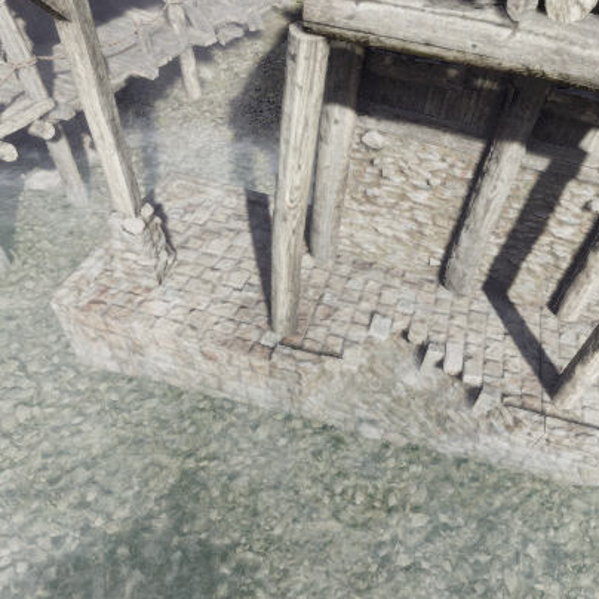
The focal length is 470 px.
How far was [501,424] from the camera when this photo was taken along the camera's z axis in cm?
702

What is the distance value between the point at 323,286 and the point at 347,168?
2111mm

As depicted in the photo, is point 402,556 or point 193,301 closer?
point 402,556

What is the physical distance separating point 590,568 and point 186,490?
20.7ft

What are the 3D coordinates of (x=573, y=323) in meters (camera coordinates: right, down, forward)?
(5.12, 0.46, 8.19)

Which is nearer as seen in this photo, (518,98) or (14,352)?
(518,98)

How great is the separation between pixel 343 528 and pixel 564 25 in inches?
269

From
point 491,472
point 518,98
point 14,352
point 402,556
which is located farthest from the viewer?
point 14,352

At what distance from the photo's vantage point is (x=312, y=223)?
8692 millimetres

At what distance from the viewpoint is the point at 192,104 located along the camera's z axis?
571 inches

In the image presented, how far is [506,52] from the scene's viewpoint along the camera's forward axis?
162 inches

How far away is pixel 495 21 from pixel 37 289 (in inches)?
385

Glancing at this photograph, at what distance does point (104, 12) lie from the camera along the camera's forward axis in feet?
45.6

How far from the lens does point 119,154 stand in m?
7.10

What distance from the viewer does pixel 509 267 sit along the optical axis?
8218 mm

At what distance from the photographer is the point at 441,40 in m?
4.22

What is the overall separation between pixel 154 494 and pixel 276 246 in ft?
14.2

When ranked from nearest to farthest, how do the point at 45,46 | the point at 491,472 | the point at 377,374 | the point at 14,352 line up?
the point at 491,472 < the point at 377,374 < the point at 14,352 < the point at 45,46

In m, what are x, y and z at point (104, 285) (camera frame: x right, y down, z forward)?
(-3.17, -0.20, 8.55)

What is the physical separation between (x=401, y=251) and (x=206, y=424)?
465cm

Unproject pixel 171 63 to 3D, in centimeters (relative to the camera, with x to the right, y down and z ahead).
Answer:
(-372, -711, 1561)

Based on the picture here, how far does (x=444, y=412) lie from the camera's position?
7830 millimetres

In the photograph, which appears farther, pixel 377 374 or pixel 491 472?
pixel 377 374
